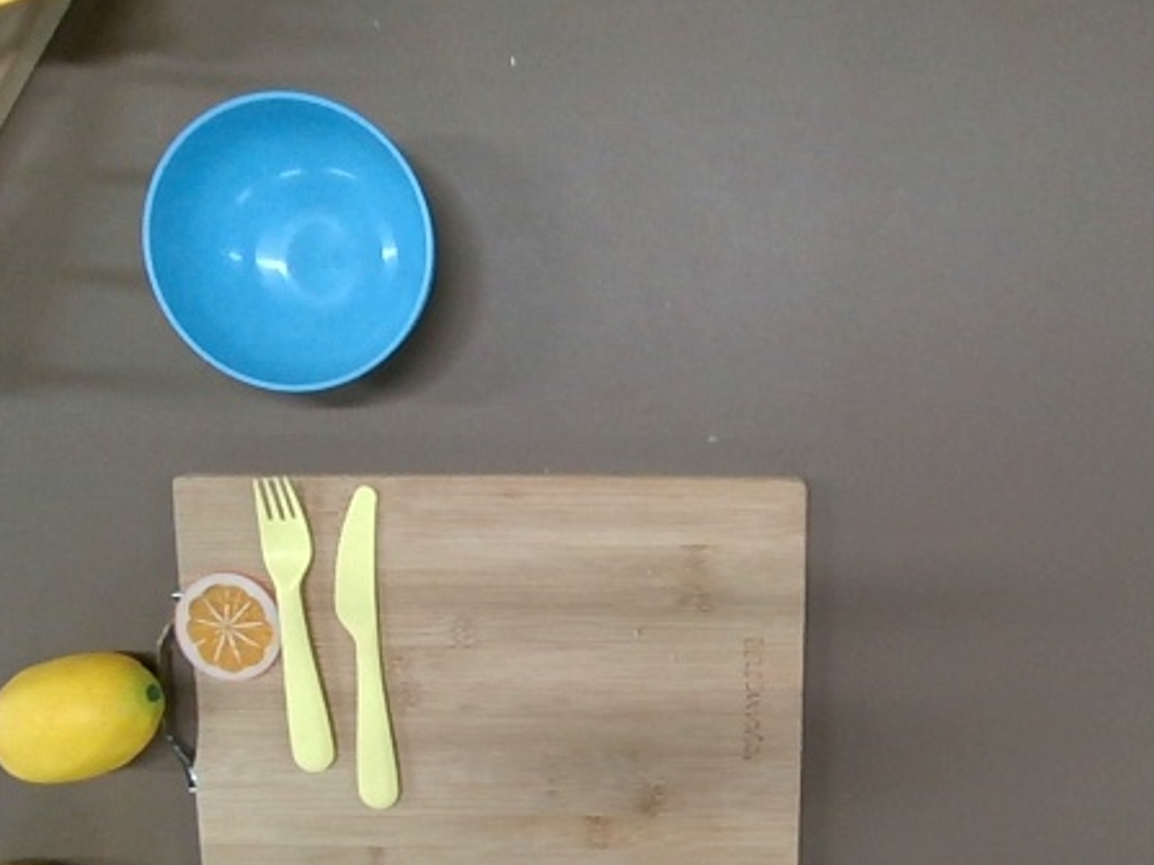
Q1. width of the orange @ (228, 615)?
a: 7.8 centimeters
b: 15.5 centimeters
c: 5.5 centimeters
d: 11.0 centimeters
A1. c

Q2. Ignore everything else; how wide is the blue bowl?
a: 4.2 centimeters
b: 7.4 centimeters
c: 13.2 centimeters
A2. c

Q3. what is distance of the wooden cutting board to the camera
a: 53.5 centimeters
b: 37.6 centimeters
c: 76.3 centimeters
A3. a

